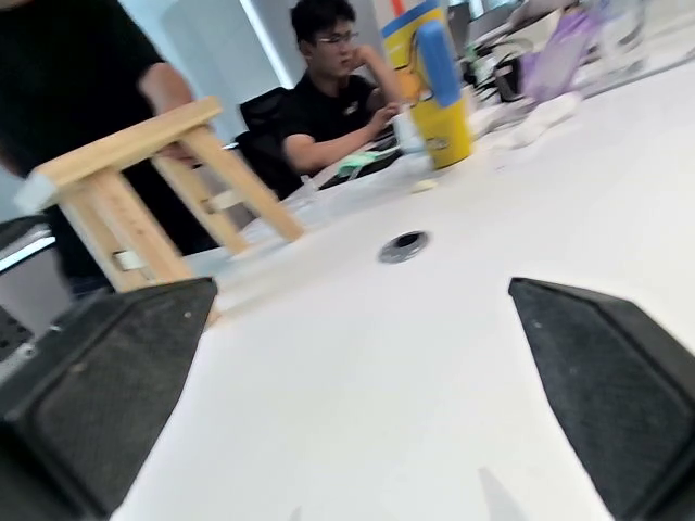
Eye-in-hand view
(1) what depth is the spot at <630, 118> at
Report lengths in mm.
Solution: around 347 mm
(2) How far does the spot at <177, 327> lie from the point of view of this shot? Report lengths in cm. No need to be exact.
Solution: around 8 cm
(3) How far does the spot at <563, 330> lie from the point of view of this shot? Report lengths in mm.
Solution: around 74 mm
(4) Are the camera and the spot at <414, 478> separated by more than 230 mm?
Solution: no
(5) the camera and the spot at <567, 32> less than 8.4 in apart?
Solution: no
